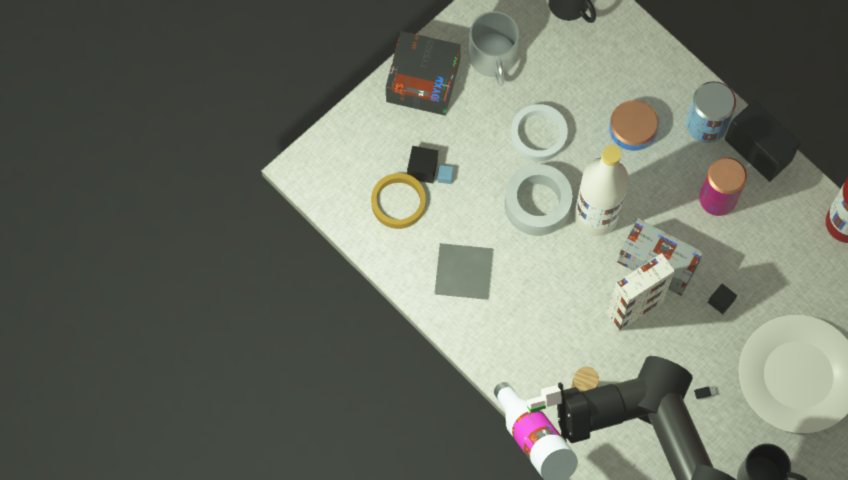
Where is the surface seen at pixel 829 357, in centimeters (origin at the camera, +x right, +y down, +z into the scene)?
(68.8, 19.9, 344.4)

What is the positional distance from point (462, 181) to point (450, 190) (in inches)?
1.06

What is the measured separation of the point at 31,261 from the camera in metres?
4.273

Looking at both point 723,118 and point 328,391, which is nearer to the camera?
point 723,118

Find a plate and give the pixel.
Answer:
(796, 373)

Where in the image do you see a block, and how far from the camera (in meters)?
(445,174), 3.528 meters

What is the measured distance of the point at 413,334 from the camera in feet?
13.855

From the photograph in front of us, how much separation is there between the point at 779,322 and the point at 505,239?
1.603ft

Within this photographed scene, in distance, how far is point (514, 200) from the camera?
348.8 cm

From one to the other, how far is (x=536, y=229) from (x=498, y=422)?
78.4 centimetres

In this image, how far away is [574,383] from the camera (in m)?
3.350

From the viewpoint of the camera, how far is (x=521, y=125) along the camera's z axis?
358.3cm

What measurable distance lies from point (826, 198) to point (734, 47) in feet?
3.132

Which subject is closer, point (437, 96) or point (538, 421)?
point (538, 421)

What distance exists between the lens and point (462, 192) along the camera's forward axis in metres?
3.544

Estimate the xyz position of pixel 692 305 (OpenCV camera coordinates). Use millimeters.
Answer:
(460, 112, 3479)

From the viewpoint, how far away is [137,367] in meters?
4.200

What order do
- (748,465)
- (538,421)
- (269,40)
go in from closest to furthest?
1. (538,421)
2. (748,465)
3. (269,40)

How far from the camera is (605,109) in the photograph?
11.789ft
